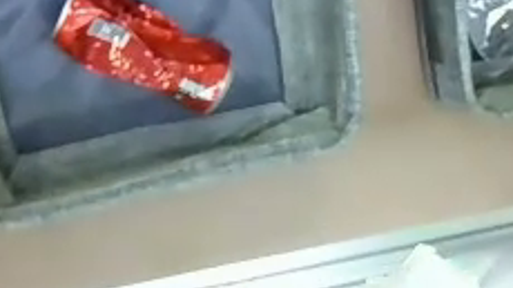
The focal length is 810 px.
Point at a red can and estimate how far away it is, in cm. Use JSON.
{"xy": [112, 34], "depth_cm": 52.9}
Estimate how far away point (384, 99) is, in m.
0.65
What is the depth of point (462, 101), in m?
0.59
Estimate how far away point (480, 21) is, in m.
0.60
